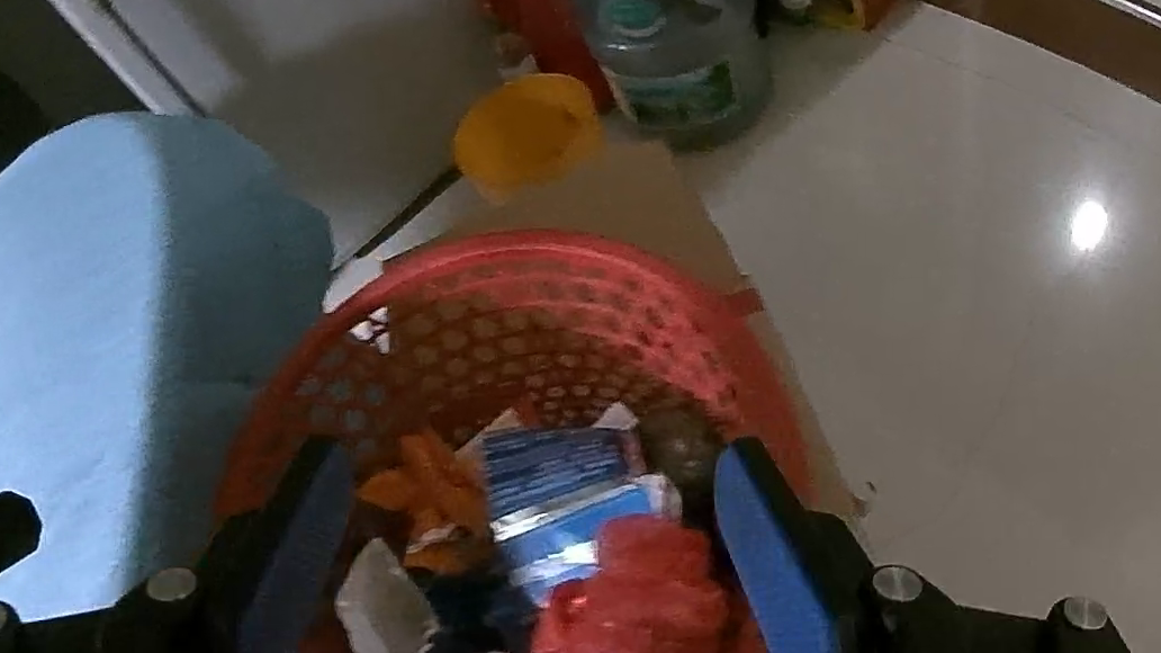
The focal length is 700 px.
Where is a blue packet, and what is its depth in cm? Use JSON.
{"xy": [572, 483], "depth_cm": 25.8}
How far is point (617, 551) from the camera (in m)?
0.208
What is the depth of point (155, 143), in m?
0.418
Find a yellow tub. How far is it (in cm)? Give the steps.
Location: (527, 134)
Edges: (461, 174), (591, 93)
Span in the image = sqrt((591 - 461)**2 + (174 - 93)**2) = 153 px
Physical span ~ 19.6 cm
Depth = focal length * physical span / span in the image = 700 * 19.6 / 153 = 89.7 cm
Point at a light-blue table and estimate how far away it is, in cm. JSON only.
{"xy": [88, 280], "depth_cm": 34.7}
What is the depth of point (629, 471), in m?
0.253
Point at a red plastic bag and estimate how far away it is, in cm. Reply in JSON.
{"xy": [628, 618], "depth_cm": 18.9}
